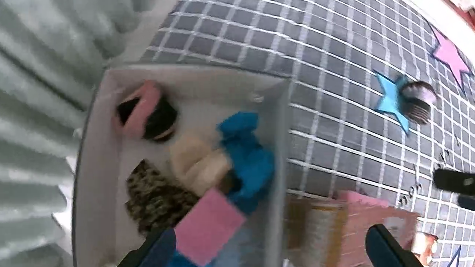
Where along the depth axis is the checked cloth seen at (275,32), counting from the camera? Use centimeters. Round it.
32 cm
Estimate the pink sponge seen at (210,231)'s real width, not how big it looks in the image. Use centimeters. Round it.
5 cm
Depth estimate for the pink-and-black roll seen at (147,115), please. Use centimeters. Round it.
22 cm
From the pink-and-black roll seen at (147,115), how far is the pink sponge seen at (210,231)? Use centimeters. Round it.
14 cm
